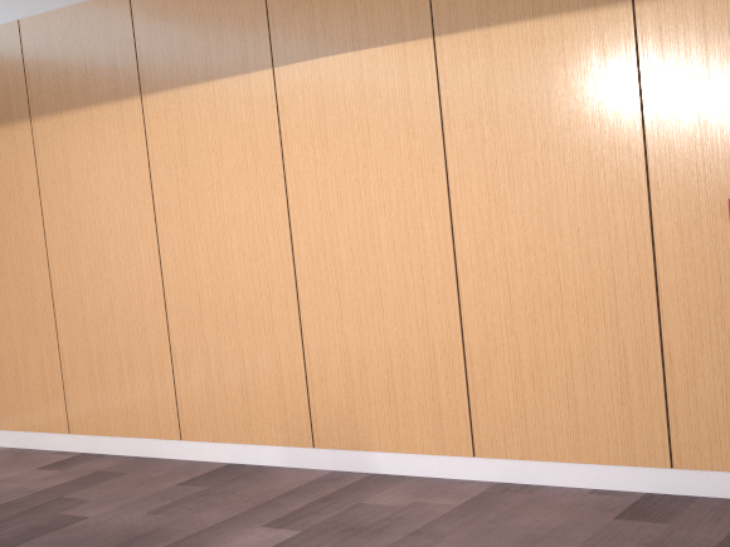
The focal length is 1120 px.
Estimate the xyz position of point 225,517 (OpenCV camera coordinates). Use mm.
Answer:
(-726, 1274, 5806)

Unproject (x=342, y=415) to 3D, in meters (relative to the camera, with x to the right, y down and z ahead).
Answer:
(-0.13, 0.83, 6.49)

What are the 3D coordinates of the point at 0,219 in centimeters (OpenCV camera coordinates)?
(-263, -39, 802)

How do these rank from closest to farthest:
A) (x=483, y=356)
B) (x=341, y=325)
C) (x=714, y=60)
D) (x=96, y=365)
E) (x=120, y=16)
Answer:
(x=714, y=60) → (x=483, y=356) → (x=341, y=325) → (x=120, y=16) → (x=96, y=365)

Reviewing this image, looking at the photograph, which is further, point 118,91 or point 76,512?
point 118,91

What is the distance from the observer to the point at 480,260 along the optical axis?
19.2ft

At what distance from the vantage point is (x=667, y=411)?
5.40 meters

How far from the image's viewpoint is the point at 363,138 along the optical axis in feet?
20.3

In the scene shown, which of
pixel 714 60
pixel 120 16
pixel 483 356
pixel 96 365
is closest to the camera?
pixel 714 60

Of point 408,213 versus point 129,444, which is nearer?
point 408,213

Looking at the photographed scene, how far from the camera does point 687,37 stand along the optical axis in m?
5.13

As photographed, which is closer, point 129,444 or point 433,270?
point 433,270

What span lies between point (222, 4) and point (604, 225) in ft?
8.89

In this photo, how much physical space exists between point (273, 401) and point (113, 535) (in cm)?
142

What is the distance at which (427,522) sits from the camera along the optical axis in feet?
17.6

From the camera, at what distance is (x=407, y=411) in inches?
246

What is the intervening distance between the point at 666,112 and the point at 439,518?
2211 millimetres

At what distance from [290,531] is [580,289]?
1.87m

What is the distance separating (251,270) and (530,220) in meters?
1.89

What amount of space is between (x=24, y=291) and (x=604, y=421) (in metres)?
4.39

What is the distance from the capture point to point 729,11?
16.5 feet

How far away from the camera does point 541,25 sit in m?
5.53

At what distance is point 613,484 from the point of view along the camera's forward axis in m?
5.60
